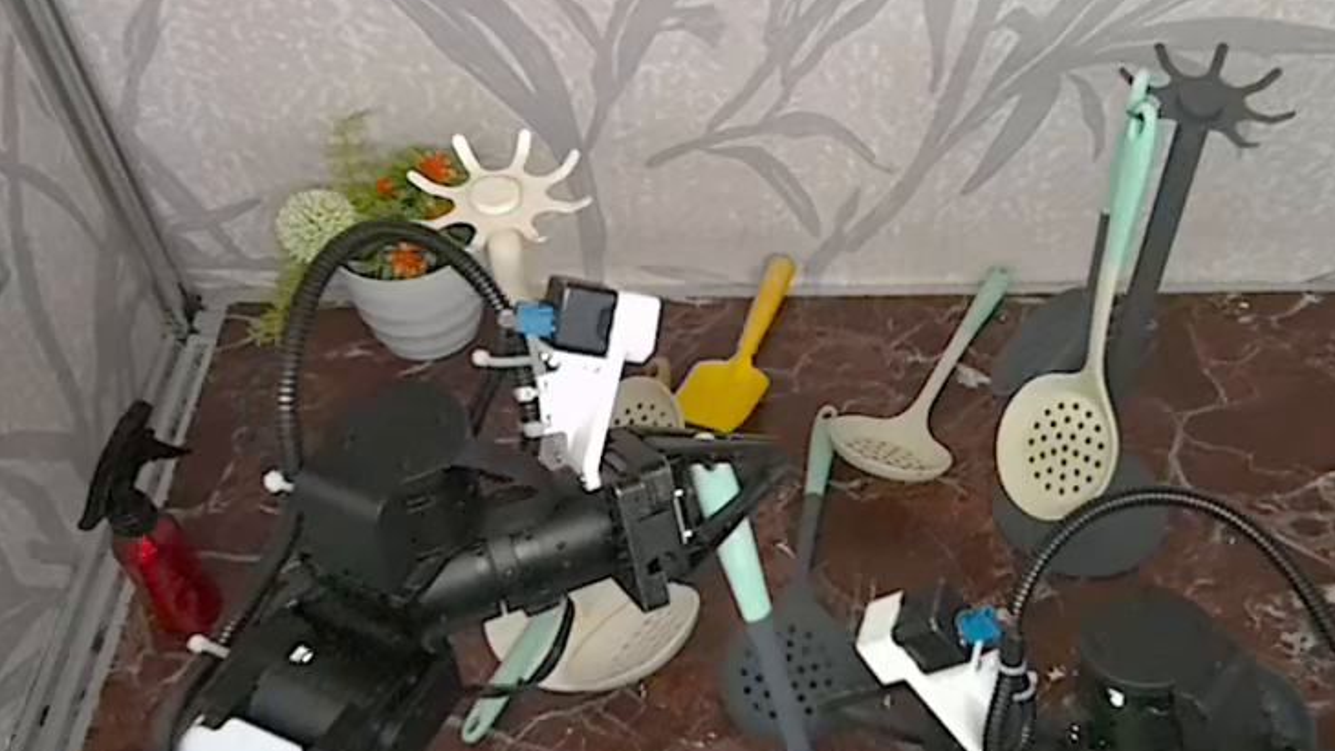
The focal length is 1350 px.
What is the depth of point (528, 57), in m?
1.086
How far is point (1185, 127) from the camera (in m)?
0.779
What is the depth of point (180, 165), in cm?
115.1
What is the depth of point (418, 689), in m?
0.550
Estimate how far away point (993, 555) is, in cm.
105.2
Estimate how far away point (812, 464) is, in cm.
109.0
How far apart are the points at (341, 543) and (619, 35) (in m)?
0.643
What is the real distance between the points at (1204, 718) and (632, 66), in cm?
72.7
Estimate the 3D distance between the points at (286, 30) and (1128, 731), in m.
0.833
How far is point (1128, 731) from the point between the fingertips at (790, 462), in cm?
20.1
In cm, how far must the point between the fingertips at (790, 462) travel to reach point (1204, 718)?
22.4
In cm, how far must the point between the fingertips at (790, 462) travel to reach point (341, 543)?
22.4
